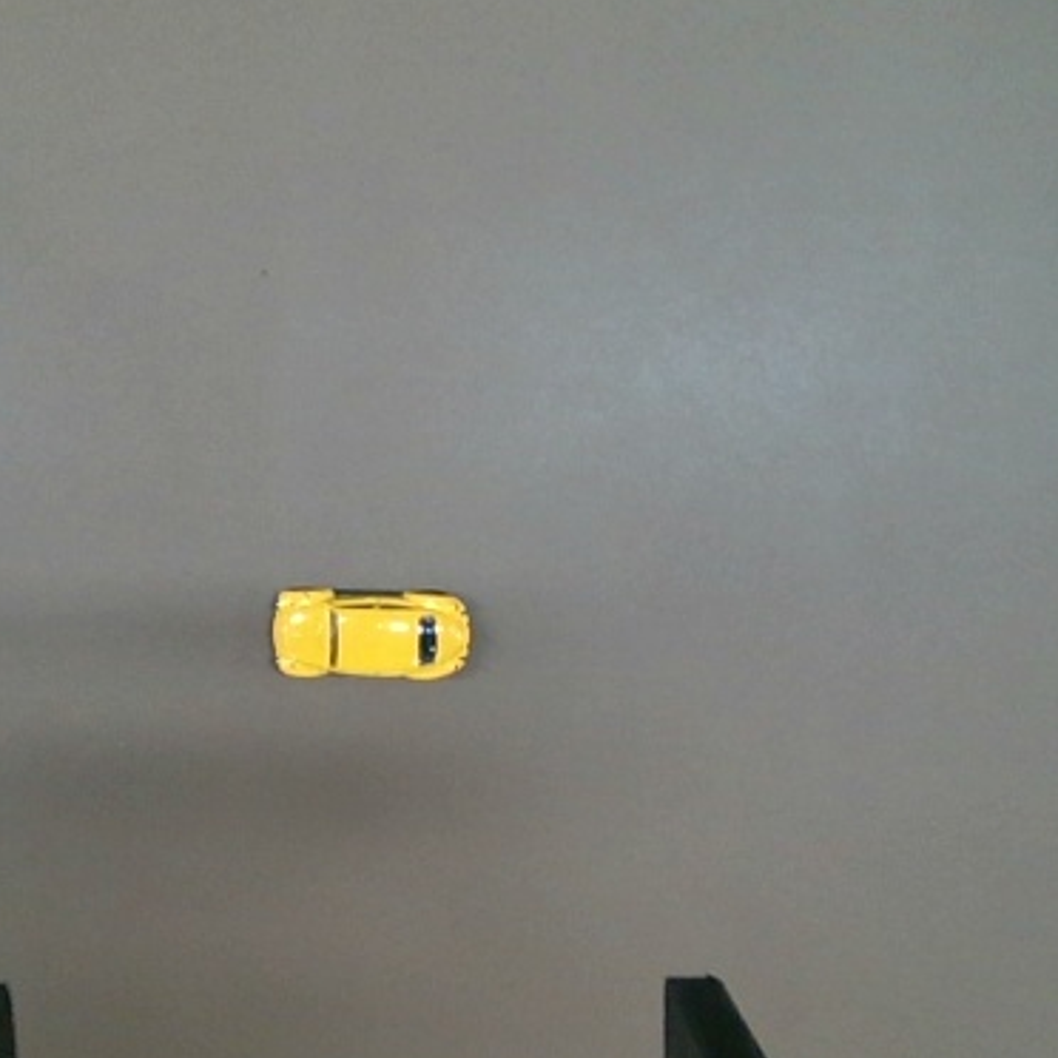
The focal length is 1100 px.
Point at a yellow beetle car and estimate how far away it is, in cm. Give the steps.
Location: (331, 632)
Opposite edges: (273, 631), (470, 636)
Size in the image = √((470 - 273)² + (636 - 631)²) = 197 px
Real size ≈ 10.2 cm
Distance = focal length × real size / size in the image = 1100 × 10.2 / 197 = 57.0 cm
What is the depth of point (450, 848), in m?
0.62
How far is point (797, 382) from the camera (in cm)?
57.3
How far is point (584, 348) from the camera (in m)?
0.58
